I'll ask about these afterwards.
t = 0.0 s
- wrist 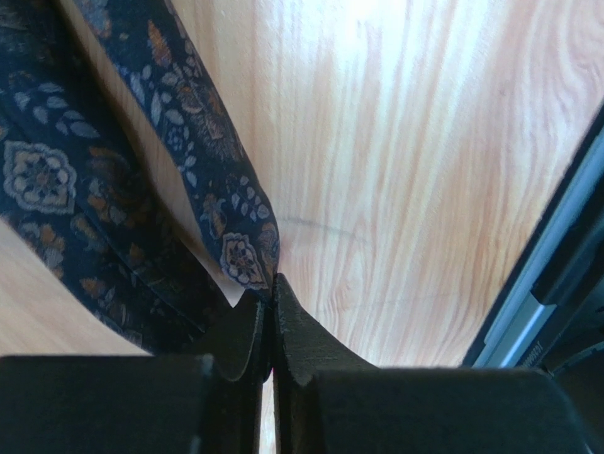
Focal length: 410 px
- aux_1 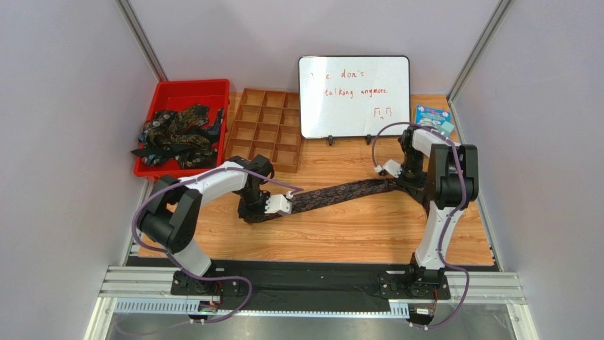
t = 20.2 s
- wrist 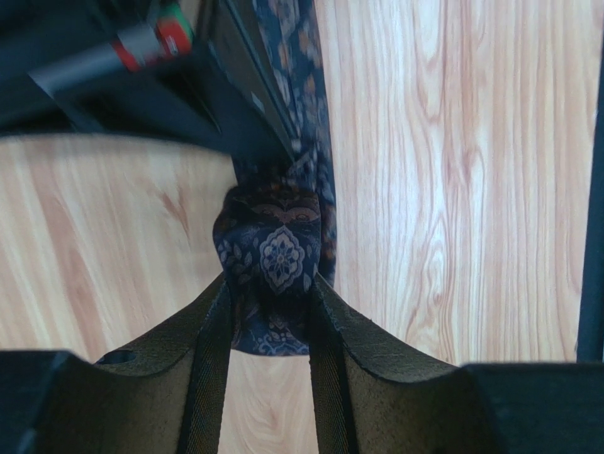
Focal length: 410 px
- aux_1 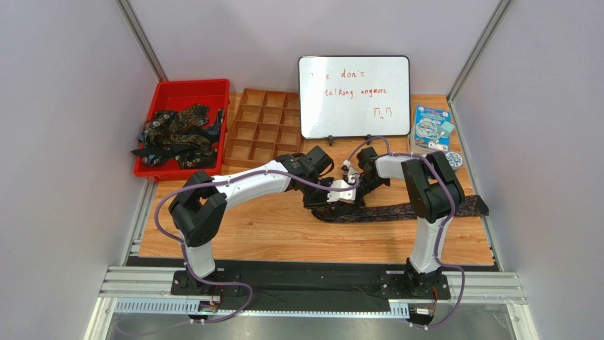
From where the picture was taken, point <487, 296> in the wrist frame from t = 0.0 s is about 22 centimeters away.
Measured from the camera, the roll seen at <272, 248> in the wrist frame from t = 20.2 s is 14 centimeters away.
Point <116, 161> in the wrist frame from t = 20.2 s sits 20 centimeters from the camera.
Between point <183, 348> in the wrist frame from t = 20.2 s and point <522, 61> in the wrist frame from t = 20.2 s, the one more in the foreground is point <183, 348> in the wrist frame from t = 20.2 s.
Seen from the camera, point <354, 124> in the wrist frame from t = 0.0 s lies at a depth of 13 centimeters.
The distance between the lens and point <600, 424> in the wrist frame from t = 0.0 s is 22 centimeters.
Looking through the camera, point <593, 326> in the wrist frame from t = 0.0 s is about 24 centimeters away.
